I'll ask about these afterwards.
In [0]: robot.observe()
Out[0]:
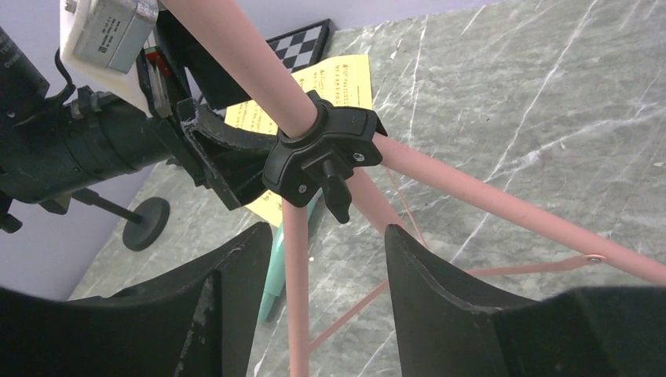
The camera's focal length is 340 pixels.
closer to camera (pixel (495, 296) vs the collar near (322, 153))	Pixel (495, 296)
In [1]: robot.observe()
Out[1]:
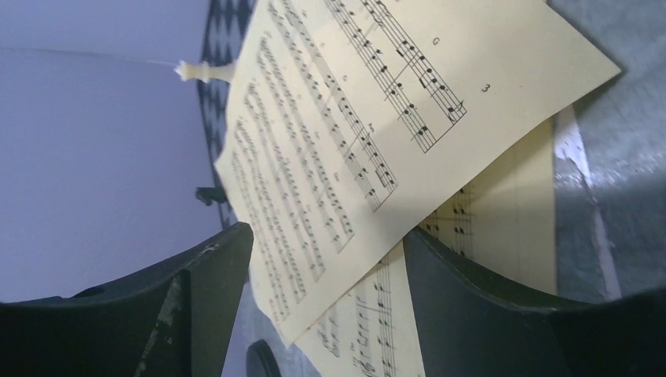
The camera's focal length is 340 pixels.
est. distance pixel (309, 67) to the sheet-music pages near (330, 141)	4.7 cm
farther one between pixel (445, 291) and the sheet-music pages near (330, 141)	The sheet-music pages near (330, 141)
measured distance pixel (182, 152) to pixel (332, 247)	45.6 cm
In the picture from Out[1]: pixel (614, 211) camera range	9.5 cm
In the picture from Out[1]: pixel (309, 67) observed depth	19.7 cm
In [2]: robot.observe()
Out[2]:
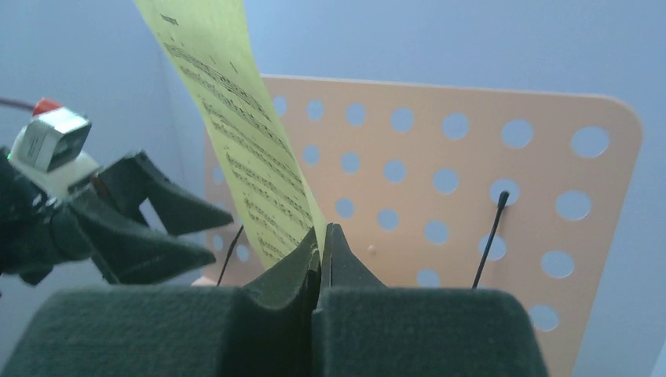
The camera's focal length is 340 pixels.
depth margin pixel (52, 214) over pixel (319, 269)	21.4 cm
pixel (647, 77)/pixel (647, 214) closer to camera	Pixel (647, 77)
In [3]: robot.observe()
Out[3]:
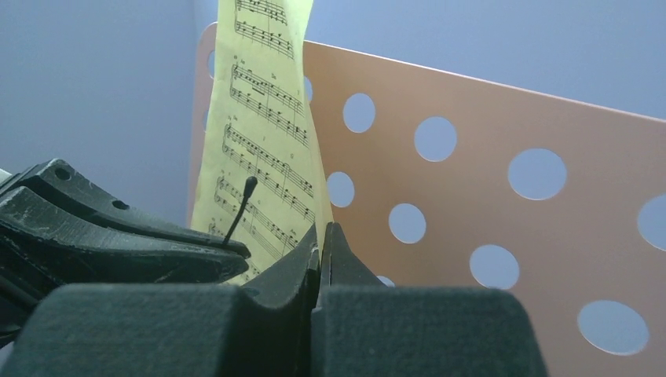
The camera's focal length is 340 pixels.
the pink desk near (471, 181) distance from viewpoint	14.9 cm
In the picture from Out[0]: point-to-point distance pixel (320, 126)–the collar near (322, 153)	1.2 cm
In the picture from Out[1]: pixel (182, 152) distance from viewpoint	56.5 cm
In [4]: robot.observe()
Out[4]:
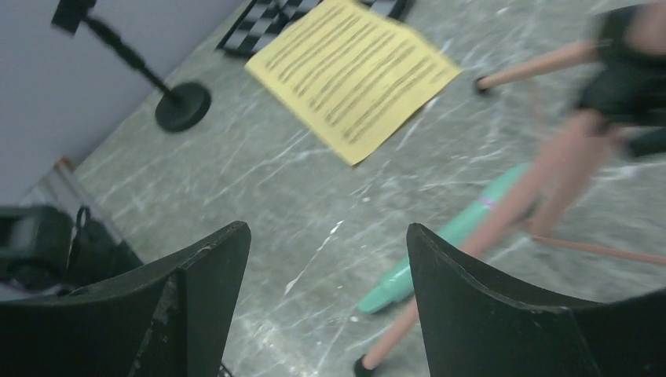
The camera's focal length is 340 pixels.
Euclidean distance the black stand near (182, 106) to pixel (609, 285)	64.4 cm
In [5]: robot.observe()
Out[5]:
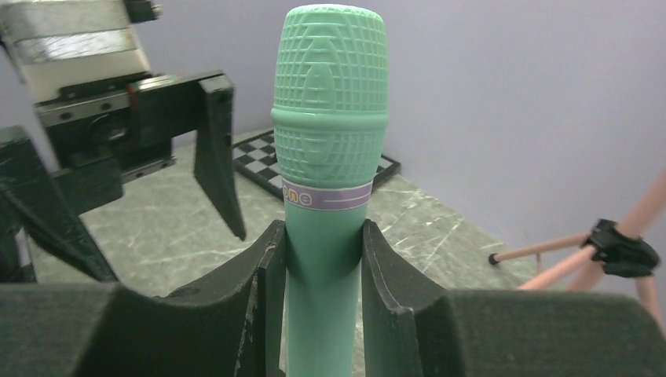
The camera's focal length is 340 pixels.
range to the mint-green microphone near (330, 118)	11.2 cm
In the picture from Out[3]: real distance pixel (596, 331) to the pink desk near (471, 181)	7.3 cm
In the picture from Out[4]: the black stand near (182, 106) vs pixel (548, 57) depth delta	36.6 cm
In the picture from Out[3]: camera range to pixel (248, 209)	23.1 cm
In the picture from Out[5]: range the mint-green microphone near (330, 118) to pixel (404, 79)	73.1 cm
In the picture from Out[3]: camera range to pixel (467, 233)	15.4 cm
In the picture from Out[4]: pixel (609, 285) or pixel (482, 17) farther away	Pixel (482, 17)
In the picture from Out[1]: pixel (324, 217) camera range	20.2 cm
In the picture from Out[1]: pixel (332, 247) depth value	19.9 cm
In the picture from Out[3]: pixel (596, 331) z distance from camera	12.9 cm
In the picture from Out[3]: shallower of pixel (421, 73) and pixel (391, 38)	Pixel (421, 73)
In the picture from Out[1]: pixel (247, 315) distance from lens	48.5 cm
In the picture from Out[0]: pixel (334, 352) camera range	36.3 cm
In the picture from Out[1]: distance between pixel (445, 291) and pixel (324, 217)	11.9 cm
